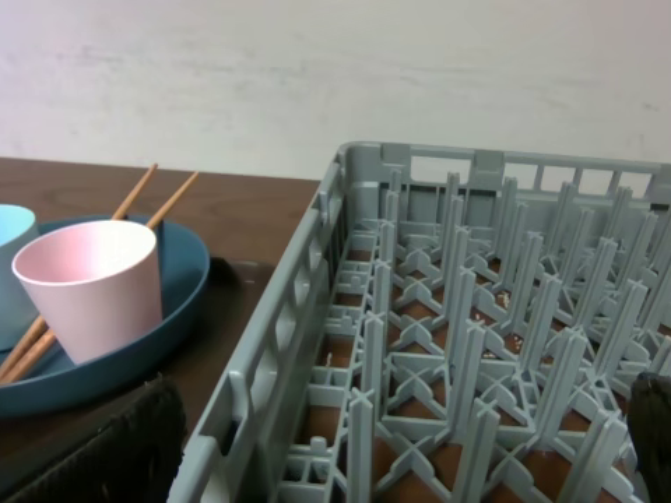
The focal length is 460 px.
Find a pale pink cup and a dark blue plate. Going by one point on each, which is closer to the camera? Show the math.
Pale pink cup: pixel (84, 267), depth ~ 30.2 cm
Dark blue plate: pixel (62, 384), depth ~ 25.0 cm
Depths: 25.0 < 30.2
Closer: dark blue plate
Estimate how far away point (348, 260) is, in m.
0.44
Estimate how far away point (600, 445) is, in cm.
19.6
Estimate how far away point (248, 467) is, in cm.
20.2
